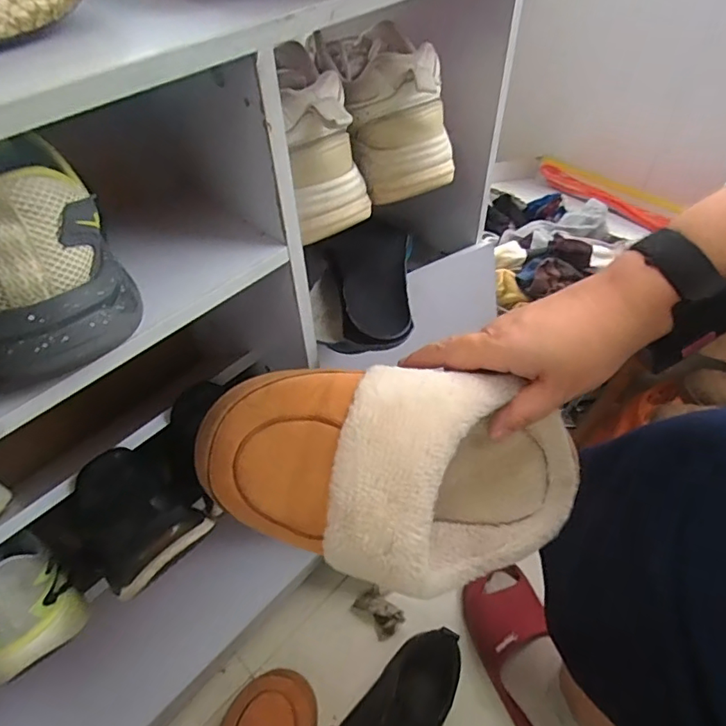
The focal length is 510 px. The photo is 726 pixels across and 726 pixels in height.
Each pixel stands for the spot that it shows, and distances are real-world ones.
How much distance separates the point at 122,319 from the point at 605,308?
0.271 meters

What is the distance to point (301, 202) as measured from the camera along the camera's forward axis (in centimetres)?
34.7

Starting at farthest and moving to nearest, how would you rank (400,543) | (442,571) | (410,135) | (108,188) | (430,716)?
(430,716)
(108,188)
(410,135)
(442,571)
(400,543)

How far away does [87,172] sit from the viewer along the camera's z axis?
45.6 centimetres

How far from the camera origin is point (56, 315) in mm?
240

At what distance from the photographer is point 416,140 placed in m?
0.377

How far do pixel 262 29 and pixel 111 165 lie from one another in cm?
25.9

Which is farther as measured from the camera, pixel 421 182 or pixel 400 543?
pixel 421 182

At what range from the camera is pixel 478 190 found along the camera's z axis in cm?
53.8

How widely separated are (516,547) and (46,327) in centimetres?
30.9

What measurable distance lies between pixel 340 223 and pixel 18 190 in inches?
7.82

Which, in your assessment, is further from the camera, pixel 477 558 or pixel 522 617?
pixel 522 617

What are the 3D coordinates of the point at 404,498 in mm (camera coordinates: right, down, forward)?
(24, 78, 291)

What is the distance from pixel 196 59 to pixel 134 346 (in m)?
0.153

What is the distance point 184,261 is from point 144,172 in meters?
0.140

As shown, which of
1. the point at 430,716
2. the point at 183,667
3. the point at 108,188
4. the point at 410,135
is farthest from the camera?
the point at 183,667

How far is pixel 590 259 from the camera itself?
0.629m

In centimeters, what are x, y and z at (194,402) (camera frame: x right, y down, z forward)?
(-15.1, 3.5, 45.5)

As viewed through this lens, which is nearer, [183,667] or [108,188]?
[108,188]

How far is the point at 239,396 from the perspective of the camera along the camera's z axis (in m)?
0.329

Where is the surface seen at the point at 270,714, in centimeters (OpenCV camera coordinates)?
(-10.8, 41.4, 59.8)

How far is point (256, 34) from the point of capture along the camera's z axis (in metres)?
0.248

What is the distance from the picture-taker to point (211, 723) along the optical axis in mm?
648
